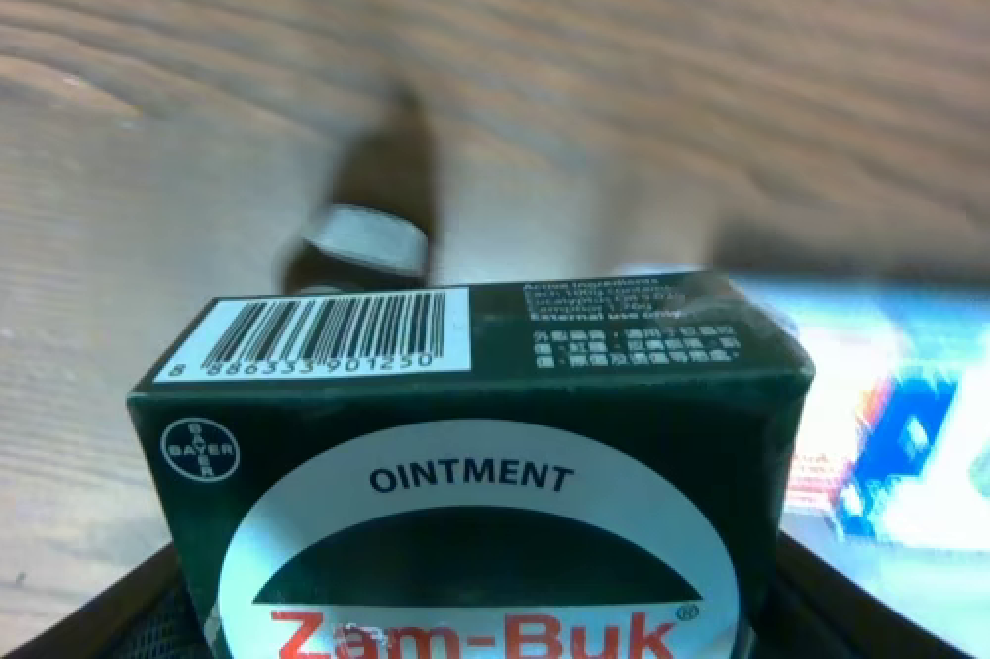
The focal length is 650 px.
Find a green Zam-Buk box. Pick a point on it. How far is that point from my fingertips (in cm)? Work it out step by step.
Where the fingertips would meet: pixel (457, 531), depth ≈ 9.5 cm
Green Zam-Buk box: pixel (470, 468), depth ≈ 6.0 cm
Forward = object depth − fingertip depth = 6.0 − 9.5 = -3.5 cm
Right of the fingertips ≈ 0.2 cm
Down from the fingertips ≈ -1.8 cm
Straight-line distance = √(forward² + right² + down²) = √((-3.5)² + 0.2² + (-1.8)²) = 3.9 cm
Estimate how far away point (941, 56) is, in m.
0.24
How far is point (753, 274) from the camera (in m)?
0.27
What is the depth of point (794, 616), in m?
0.07
